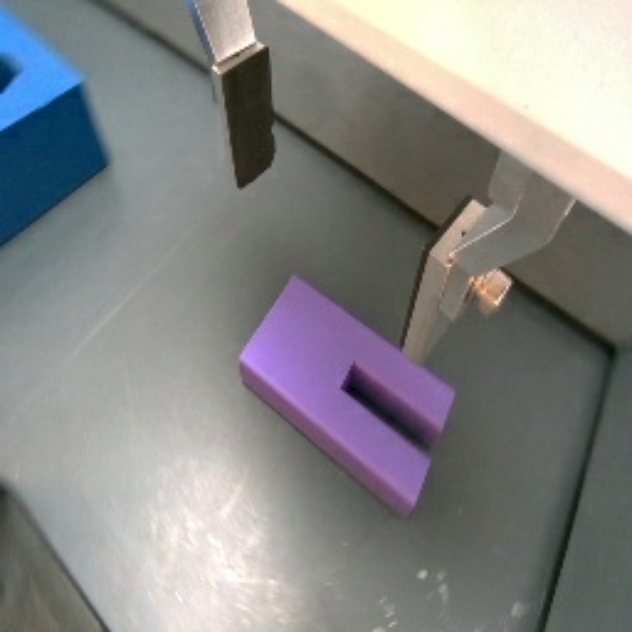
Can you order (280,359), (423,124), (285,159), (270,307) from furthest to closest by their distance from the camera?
(285,159) > (423,124) > (270,307) > (280,359)

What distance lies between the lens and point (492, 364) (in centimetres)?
22.7

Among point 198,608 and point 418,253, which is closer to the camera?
point 198,608

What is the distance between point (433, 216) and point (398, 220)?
2.4cm

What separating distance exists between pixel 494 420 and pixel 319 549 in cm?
11.0

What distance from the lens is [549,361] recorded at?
0.23 metres

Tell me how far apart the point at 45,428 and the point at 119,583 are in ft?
0.25

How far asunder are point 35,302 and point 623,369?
1.132 feet

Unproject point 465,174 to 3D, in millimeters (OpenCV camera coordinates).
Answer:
(103, -70, 251)

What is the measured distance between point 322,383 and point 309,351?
1.5 cm

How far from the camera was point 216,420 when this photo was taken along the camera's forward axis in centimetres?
20.4

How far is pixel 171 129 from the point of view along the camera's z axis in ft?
1.00

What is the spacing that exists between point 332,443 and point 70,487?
0.421 feet

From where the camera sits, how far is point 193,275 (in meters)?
0.24

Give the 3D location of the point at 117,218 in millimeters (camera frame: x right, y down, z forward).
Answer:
(-131, -50, 262)

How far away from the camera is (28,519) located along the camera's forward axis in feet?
0.57

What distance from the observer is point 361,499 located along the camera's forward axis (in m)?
0.19

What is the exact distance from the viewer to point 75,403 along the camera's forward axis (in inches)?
8.02

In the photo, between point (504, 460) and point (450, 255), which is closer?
point (450, 255)

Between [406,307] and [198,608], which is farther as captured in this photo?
[406,307]

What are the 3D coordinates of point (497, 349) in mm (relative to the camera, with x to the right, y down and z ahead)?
(114, 15, 232)

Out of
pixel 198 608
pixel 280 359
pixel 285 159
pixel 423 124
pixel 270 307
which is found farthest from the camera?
pixel 285 159

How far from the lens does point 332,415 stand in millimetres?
187
